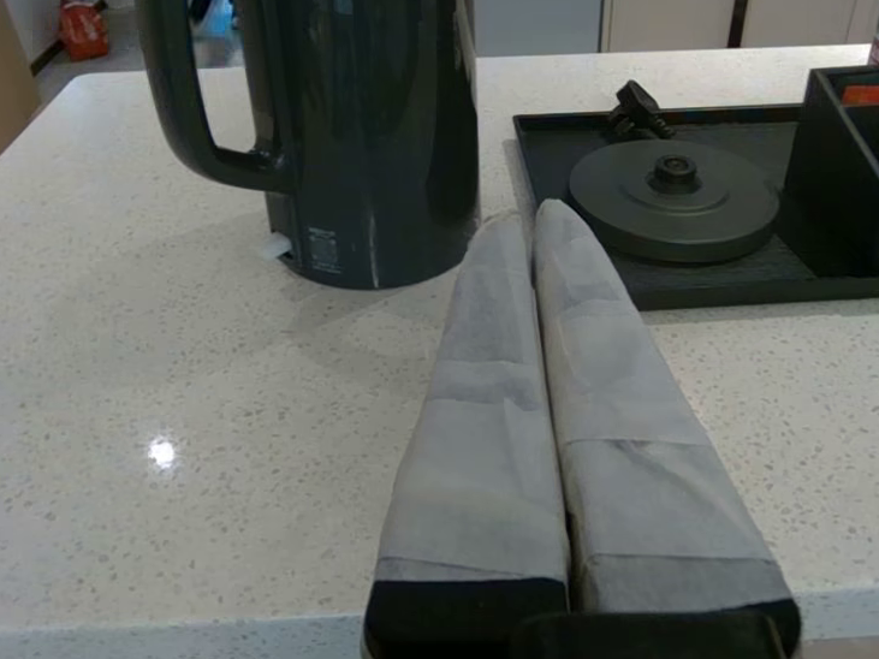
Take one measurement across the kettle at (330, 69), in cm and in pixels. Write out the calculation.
Physical size ≈ 17.4 cm
Edges: (147, 74), (474, 66)
Size in pixels = √((474 - 147)² + (74 - 66)²) = 327 px
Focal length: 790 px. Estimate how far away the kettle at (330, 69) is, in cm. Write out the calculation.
Distance = focal length · physical size / size in pixels = 790 · 17.4 / 327 = 42.0 cm
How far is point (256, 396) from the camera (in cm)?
40.7
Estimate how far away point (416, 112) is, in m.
0.43
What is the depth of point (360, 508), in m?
0.35
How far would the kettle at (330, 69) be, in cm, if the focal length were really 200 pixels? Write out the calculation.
Distance = focal length · physical size / size in pixels = 200 · 17.4 / 327 = 10.6 cm
